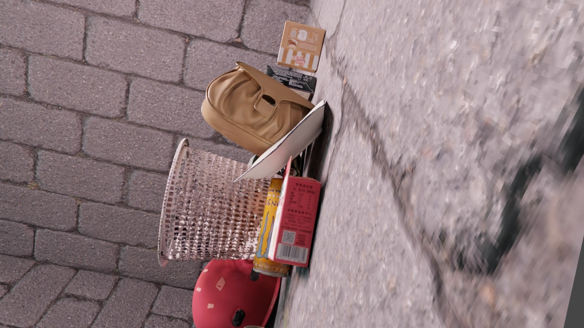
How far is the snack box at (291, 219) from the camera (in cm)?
54.3
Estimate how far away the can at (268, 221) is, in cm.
64.8
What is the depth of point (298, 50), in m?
0.94
